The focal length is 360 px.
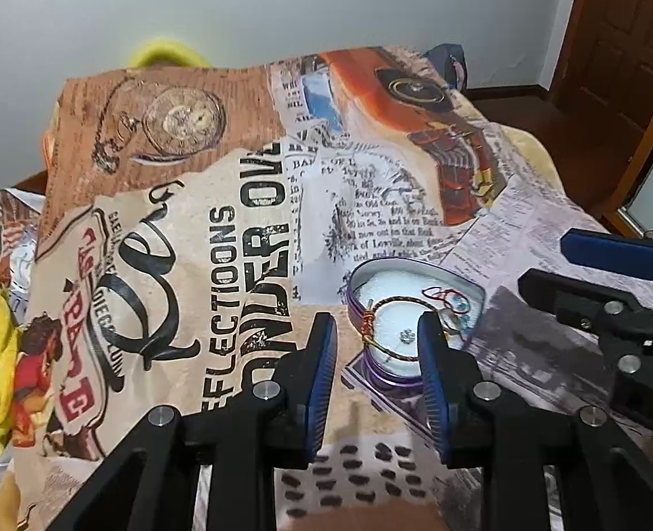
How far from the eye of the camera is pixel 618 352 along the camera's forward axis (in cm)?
7.9

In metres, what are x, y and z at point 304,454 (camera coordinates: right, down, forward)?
(-0.006, 0.040, 0.068)

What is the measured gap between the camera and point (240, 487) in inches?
2.12

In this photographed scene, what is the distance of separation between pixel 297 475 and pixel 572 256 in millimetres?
191

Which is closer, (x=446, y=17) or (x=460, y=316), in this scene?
(x=460, y=316)

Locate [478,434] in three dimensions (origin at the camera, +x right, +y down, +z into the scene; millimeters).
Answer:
(31, 37, 65)

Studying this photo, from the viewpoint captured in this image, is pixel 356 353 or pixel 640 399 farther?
pixel 356 353

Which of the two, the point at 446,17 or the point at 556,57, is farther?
the point at 556,57

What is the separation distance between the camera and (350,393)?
0.230m

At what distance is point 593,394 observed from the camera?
0.191m

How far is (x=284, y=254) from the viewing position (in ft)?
0.931

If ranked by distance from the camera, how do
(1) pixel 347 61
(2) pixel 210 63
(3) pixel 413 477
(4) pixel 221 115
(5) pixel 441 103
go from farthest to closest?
(2) pixel 210 63, (1) pixel 347 61, (5) pixel 441 103, (4) pixel 221 115, (3) pixel 413 477

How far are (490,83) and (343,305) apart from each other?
191.5 cm

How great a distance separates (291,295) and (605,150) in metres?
1.990

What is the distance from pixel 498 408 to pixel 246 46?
4.537ft

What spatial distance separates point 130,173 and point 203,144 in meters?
0.115

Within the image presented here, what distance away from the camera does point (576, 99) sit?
1.487 meters

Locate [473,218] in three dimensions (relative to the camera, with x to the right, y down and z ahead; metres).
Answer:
(0.146, -0.046, 0.333)

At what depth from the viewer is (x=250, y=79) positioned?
64.2 centimetres

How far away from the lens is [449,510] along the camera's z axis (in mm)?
163

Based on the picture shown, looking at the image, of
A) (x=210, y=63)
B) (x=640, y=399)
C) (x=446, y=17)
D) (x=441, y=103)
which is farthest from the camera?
(x=446, y=17)

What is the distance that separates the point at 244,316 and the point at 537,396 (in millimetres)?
213

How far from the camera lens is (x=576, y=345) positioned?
22.3 cm
